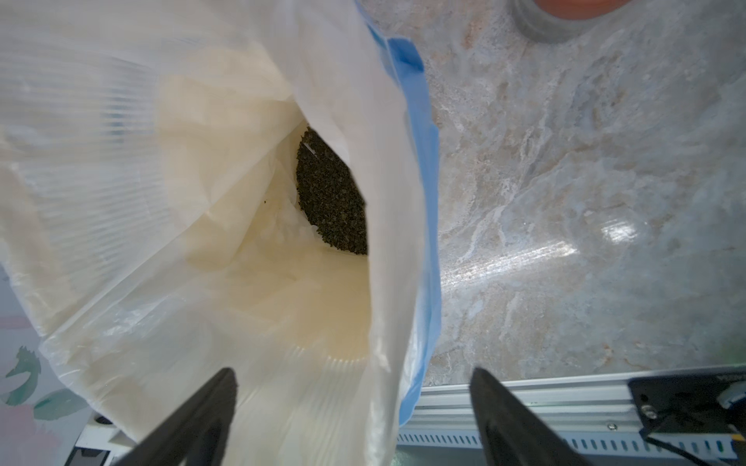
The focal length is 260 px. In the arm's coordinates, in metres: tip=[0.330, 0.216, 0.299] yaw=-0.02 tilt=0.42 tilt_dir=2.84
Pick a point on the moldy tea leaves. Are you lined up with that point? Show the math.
Moldy tea leaves: pixel (331, 193)
Going straight down, the gripper lands at: (445, 201)
Gap right in the picture ≈ -0.152 m
Gap up in the picture ≈ 0.002 m
Picture right, in the arm's axes = (cos(yaw), sin(yaw)) = (cos(-0.02), sin(-0.02)) = (1.000, -0.020)
Picture up, in the arm's axes = (-sin(yaw), cos(yaw)) = (0.020, 1.000)
Move = gap right × picture right + gap up × picture up = -0.152 × (1.000, -0.020) + 0.002 × (0.020, 1.000) = (-0.152, 0.005) m
Goal = tip + move = (0.330, 0.216) + (-0.152, 0.005) = (0.178, 0.221) m
Length of the move = √((-0.152)² + 0.005²) = 0.152 m
Lined up (within 0.02 m)? 0.152 ≥ 0.02, so no
